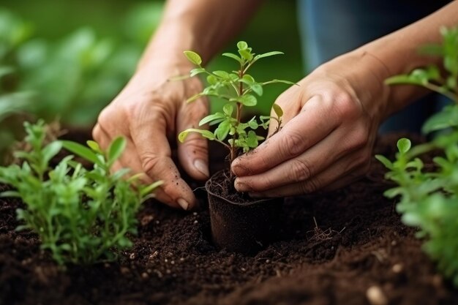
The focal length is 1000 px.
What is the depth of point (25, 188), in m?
0.745
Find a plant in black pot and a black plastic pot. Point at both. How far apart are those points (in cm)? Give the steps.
Plant in black pot: pixel (238, 139), depth: about 84.9 cm
Black plastic pot: pixel (241, 218), depth: about 86.7 cm
Difference in the image plane: about 6.9 cm
Depth difference = 86.7 - 84.9 = 1.8 cm
Distance = sqrt(difference in the image plane^2 + depth difference^2) = sqrt(6.9^2 + 1.8^2) = 7.1 cm
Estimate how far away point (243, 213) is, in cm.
86.6
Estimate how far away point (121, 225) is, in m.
0.785
